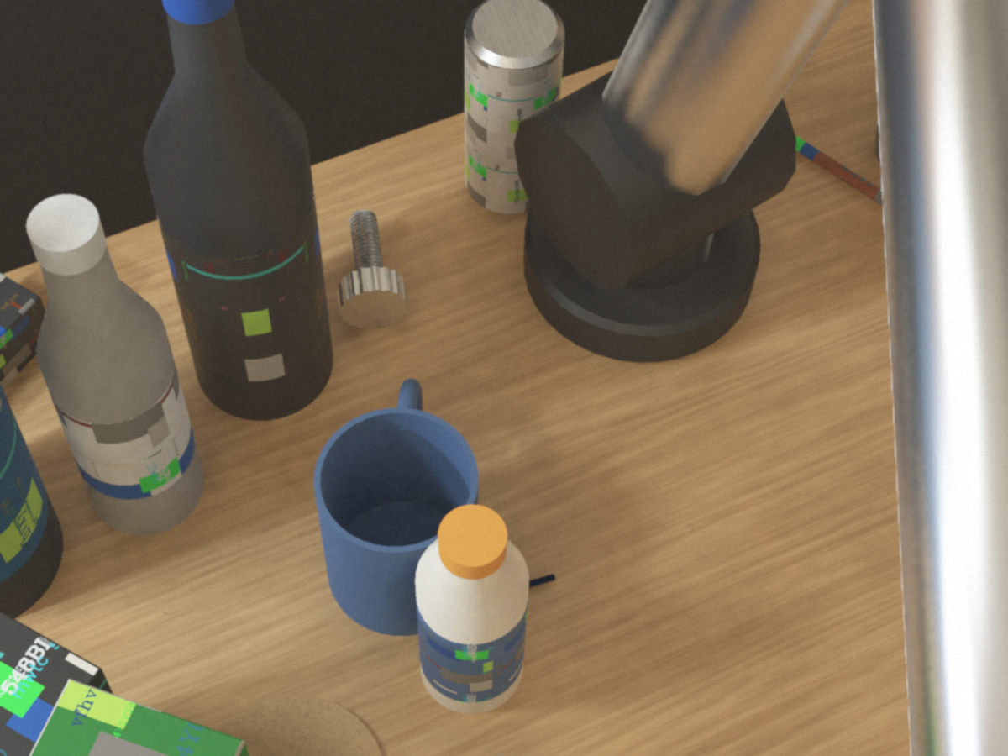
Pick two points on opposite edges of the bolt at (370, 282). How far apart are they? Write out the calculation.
Real size ~ 6.9 cm
Opposite edges: (361, 210), (376, 326)
Size in pixels = sqrt((376 - 361)**2 + (326 - 210)**2) = 117 px
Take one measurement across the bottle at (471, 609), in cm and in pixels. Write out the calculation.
Real size ~ 5.0 cm
Opposite edges: (417, 609), (527, 609)
Size in pixels = 527 - 417 = 110 px
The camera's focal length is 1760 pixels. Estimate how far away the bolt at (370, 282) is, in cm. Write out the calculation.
Depth = focal length * real size / size in pixels = 1760 * 6.9 / 117 = 103.8 cm
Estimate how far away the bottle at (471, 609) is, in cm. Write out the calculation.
Depth = focal length * real size / size in pixels = 1760 * 5.0 / 110 = 80.0 cm
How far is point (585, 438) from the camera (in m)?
0.954
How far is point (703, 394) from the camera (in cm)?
97.0
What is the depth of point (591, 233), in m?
0.906
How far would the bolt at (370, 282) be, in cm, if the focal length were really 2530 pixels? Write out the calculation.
Depth = focal length * real size / size in pixels = 2530 * 6.9 / 117 = 149.2 cm
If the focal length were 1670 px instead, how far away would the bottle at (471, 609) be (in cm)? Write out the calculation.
Depth = focal length * real size / size in pixels = 1670 * 5.0 / 110 = 75.9 cm
